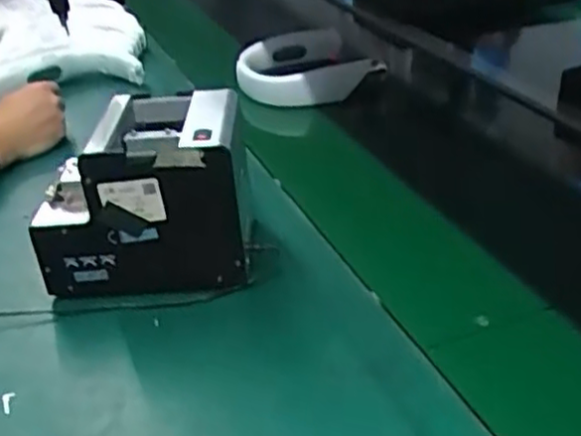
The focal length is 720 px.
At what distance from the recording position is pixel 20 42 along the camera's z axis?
3.982ft

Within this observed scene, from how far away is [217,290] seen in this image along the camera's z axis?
2.200ft

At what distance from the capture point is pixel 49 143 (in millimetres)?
962

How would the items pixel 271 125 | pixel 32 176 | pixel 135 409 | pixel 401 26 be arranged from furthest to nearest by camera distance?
pixel 401 26 > pixel 271 125 > pixel 32 176 > pixel 135 409

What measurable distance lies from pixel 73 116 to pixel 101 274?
18.06 inches

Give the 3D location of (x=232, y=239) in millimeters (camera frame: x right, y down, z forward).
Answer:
(-51, 20, 650)

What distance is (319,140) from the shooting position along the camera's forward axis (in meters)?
1.068

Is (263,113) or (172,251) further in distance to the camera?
(263,113)

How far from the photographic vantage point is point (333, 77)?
109.8 centimetres

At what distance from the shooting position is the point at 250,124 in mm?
1097

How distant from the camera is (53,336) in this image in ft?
2.129

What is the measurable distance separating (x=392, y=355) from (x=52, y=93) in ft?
2.004

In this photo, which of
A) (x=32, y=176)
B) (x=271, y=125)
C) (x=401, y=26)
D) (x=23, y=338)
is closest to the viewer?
(x=23, y=338)

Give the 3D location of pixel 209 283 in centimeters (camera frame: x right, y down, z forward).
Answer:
(-7.5, 6.0, 67.0)

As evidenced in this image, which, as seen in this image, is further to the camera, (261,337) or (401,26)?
(401,26)

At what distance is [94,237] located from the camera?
2.109ft

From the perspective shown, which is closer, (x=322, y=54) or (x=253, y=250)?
(x=253, y=250)

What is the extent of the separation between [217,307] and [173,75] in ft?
2.179

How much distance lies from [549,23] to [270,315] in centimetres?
120.6

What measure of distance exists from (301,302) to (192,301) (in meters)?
0.100

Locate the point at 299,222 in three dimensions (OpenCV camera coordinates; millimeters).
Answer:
(9, 5, 763)

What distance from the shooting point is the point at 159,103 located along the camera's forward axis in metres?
0.700

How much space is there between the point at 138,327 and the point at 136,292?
37mm
